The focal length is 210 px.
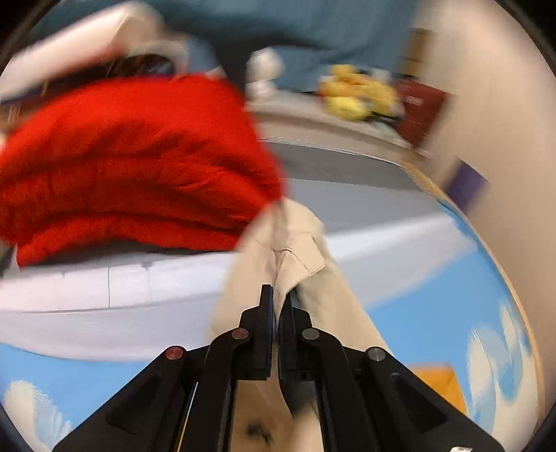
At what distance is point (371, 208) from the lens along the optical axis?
57.2cm

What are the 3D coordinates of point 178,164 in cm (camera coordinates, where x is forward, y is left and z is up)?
(21.7, 11.4, 8.1)

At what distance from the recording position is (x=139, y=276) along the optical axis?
27.3cm

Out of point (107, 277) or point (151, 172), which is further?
point (107, 277)

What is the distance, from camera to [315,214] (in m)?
0.489

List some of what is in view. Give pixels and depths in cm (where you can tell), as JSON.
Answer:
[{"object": "blue curtain", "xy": [312, 38]}, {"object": "beige coat", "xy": [295, 250]}, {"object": "pale grey bolster", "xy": [104, 298], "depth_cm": 22.7}, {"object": "folded red blanket", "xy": [132, 163], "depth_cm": 19.4}]

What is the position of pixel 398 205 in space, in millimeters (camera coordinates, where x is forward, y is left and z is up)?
(634, -407, 100)

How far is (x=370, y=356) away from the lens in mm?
60

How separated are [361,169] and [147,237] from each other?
2.511 feet

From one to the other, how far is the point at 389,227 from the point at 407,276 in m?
0.150

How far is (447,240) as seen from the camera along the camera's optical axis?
53.9 centimetres

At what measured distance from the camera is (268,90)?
661 mm

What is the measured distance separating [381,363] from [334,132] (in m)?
0.890

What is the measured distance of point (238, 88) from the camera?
1.285 ft

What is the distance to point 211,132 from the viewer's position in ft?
0.719

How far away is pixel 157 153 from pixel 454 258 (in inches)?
30.71

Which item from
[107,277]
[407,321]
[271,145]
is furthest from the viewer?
[271,145]

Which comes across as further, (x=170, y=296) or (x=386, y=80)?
(x=386, y=80)
